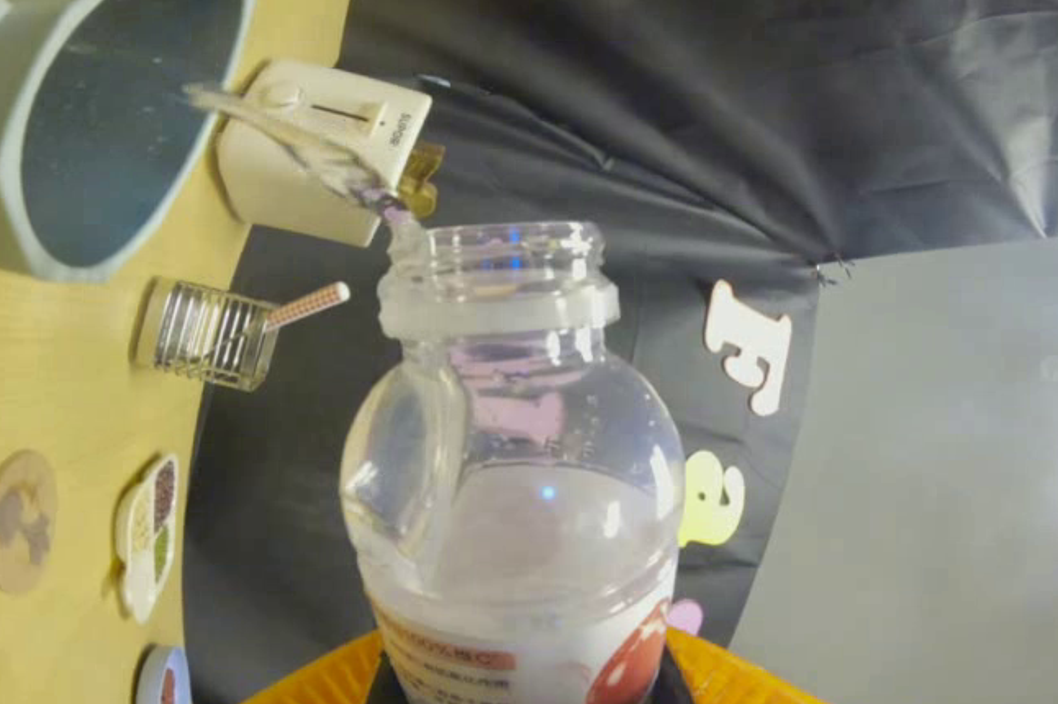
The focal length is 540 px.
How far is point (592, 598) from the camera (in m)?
0.081
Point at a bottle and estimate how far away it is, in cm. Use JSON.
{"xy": [515, 526], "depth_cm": 8.0}
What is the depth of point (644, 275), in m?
1.053
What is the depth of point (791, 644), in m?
1.395
